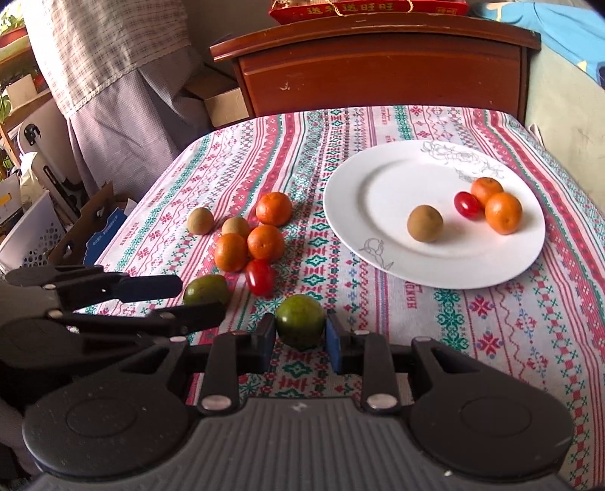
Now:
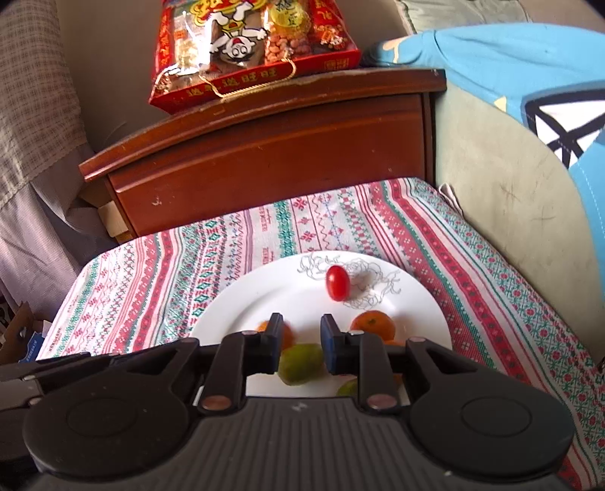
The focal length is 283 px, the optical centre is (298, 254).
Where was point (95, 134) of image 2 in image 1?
[199, 42]
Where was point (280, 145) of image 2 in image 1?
[406, 59]
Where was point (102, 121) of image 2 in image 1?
[206, 31]
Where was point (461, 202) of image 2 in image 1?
[545, 141]
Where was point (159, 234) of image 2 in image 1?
[282, 115]
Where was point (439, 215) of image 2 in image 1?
[529, 143]
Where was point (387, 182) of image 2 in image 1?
[487, 111]
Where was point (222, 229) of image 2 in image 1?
[345, 118]
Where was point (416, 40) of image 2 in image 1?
[518, 6]
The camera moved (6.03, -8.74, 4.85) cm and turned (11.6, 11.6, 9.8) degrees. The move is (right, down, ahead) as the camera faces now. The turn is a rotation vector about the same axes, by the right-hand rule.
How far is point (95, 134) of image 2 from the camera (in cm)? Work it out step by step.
In image 1: (199, 42)
Lens distortion: too large to triangulate
Depth ≈ 60.4 cm
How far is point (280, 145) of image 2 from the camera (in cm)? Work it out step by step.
In image 1: (406, 59)
Lens distortion: too large to triangulate
Depth ≈ 31.9 cm
